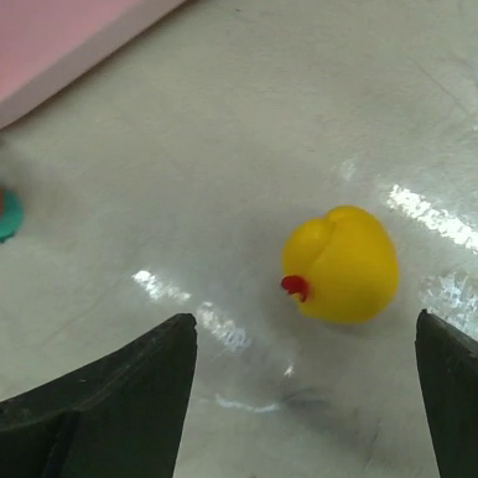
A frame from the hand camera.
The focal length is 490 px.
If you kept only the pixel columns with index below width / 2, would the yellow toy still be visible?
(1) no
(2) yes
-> (1) no
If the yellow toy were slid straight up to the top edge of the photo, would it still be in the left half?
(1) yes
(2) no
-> (2) no
